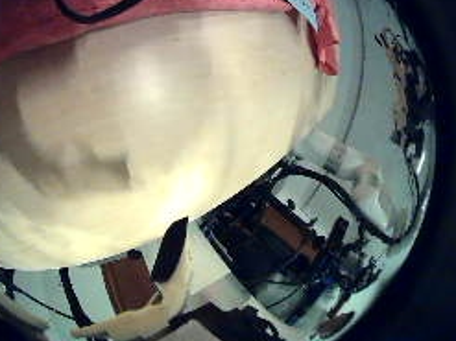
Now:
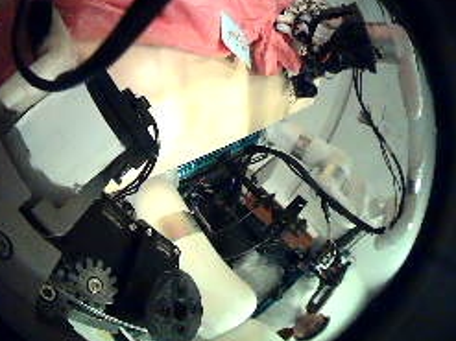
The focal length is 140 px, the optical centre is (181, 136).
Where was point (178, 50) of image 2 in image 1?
[233, 13]
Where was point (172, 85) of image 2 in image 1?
[223, 80]
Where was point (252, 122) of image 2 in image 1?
[294, 137]
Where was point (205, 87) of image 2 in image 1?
[265, 88]
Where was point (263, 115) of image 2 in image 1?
[303, 126]
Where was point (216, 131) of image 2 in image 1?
[265, 155]
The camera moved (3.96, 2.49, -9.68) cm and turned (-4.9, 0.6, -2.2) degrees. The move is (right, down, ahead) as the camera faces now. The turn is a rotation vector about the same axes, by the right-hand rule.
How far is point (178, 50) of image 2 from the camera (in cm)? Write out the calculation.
Same point in image 1: (233, 13)
Lens distortion: too large to triangulate
Depth by eye ≈ 15.6 cm
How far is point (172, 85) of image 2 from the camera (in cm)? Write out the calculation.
Same point in image 1: (223, 80)
Lens distortion: small
Without the rotation = (223, 80) rotated by (4.9, -0.6, 2.2) degrees = (225, 68)
Shift in x = 225 − 172 = 53 px
Pixels from centre = 225 − 181 = 44 px
Depth = (focal length × move right − pixels from centre × move ahead) ÷ shift = (140 × 3.96 − 44 × (-9.68)) ÷ 53 = (554.4 − (-425.92)) ÷ 53 = 980.32 ÷ 53 = 18.5 cm
